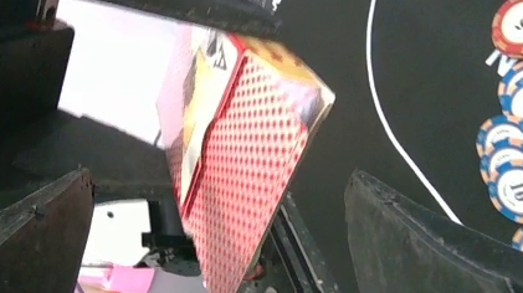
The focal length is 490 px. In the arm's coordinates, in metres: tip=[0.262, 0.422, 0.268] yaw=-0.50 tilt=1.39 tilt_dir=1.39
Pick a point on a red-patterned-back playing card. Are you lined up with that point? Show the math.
Red-patterned-back playing card: pixel (241, 104)
Going straight down, the gripper lands at: (217, 181)
Error right in the image ≈ 0.015 m
Error up in the image ≈ 0.021 m
Image right, in the arm's axes = (cos(yaw), sin(yaw)) = (cos(-0.50), sin(-0.50)) = (0.878, -0.479)
Image up, in the arm's axes = (-sin(yaw), cos(yaw)) = (0.479, 0.878)
Move = error right · image right + error up · image up = 0.015 · (0.878, -0.479) + 0.021 · (0.479, 0.878) = (0.023, 0.011) m
Target = tip + move = (0.262, 0.422) + (0.023, 0.011) = (0.285, 0.433) m
Length of the move = √(0.023² + 0.011²) = 0.025 m
Lined up (within 0.02 m)? 0.025 ≥ 0.02, so no
